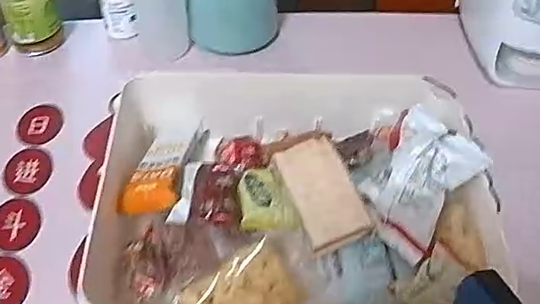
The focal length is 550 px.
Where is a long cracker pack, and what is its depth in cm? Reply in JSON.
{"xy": [323, 198], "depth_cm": 45.3}
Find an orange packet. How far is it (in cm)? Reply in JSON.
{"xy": [154, 180], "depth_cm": 45.5}
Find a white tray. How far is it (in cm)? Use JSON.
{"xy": [135, 105], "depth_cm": 51.8}
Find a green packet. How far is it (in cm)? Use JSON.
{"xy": [268, 200], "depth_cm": 45.1}
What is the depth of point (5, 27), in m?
0.671
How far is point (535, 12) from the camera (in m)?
0.526
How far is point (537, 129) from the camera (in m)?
0.561
